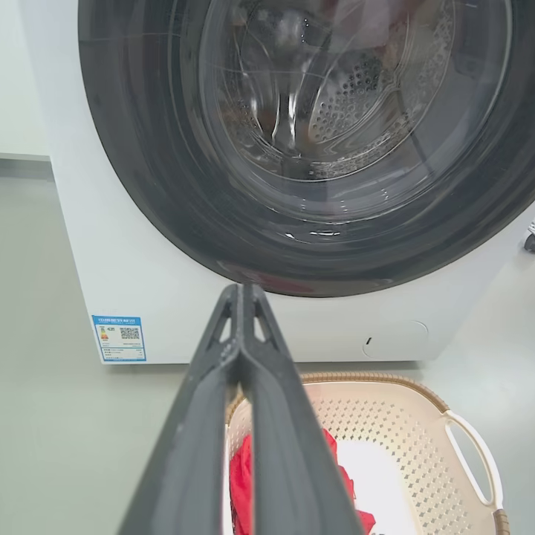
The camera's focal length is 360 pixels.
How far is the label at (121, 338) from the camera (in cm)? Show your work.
Physical size ≈ 7.2 cm
Edge pixels: (96, 338), (143, 338)
Size in the image = 143 − 96 = 47 px
Distance from the camera = focal length × physical size / size in the image = 360 × 7.2 / 47 = 55.1 cm
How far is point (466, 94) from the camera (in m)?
0.380
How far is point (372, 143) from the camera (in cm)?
43.9
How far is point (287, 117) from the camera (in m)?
0.419
